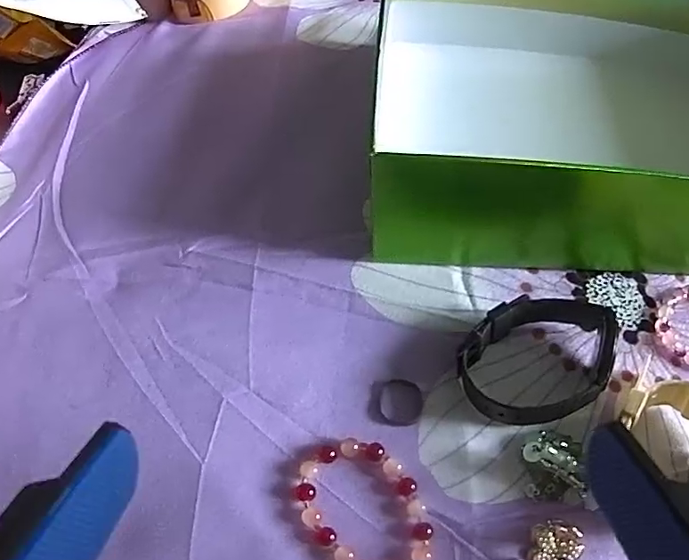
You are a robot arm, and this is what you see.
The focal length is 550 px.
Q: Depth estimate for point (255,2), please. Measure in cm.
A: 44.6 centimeters
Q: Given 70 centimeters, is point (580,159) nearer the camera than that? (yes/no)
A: Yes
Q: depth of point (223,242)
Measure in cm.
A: 28.8 centimeters
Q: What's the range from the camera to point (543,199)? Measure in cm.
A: 22.4 centimeters
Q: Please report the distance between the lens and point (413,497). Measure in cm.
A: 20.8 centimeters
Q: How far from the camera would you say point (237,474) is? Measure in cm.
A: 21.8 centimeters
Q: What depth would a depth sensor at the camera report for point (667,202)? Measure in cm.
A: 21.4 centimeters
